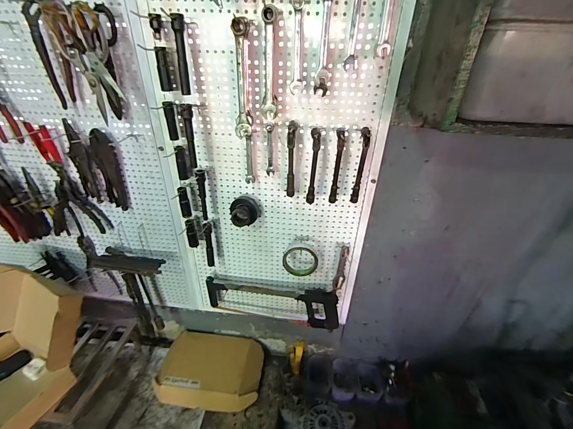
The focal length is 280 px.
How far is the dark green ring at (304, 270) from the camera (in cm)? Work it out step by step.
Opposite edges: (282, 261), (318, 261)
Actual size across the line of sight ≈ 9.2 cm
Size in pixels = 318 − 282 = 36 px
Depth = focal length × actual size / size in pixels = 280 × 9.2 / 36 = 71.6 cm
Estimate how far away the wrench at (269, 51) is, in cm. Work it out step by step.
Opposite edges: (270, 4), (268, 123)
Actual size across the line of sight ≈ 20.9 cm
Size in pixels = √((270 − 268)² + (123 − 4)²) = 119 px
Depth = focal length × actual size / size in pixels = 280 × 20.9 / 119 = 49.2 cm
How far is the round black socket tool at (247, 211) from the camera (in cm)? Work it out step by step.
Opposite edges: (243, 195), (243, 227)
Actual size across the line of sight ≈ 7.7 cm
Size in pixels = 227 − 195 = 32 px
Depth = focal length × actual size / size in pixels = 280 × 7.7 / 32 = 67.4 cm
